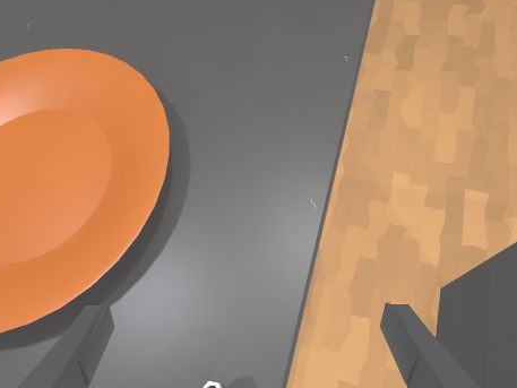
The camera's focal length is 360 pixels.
<question>Would moving the gripper 200 mm in its pointing direction leave it still before the plate at pixel (18, 191)?</question>
<answer>no</answer>
<question>Find the distance between point (78, 227) and the camera.</question>
<answer>Around 228 mm.</answer>
<question>How far is the plate at pixel (18, 191) laterally from where the fingertips are?</question>
<answer>158 mm left or so.</answer>
